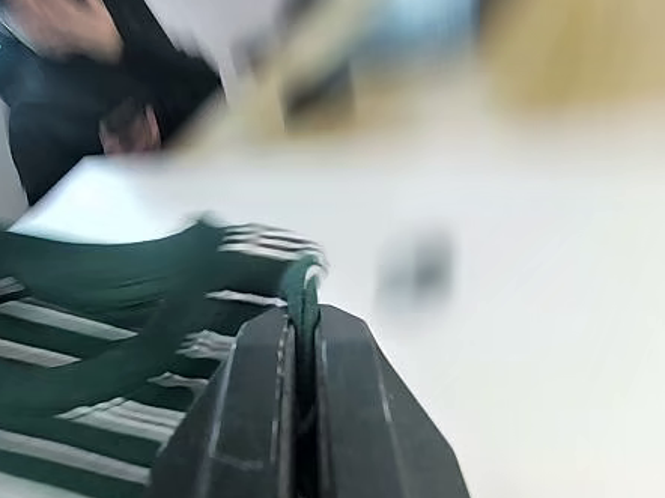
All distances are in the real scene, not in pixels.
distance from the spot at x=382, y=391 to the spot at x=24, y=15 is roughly 114.1 cm
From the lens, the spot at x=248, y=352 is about 7.1 cm away.
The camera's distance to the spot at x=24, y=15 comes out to 90.7 cm.
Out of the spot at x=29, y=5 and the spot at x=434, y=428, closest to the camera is the spot at x=434, y=428.
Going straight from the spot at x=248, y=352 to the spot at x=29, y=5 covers 112.1 cm.
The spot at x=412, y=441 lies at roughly 6.0 cm from the camera.
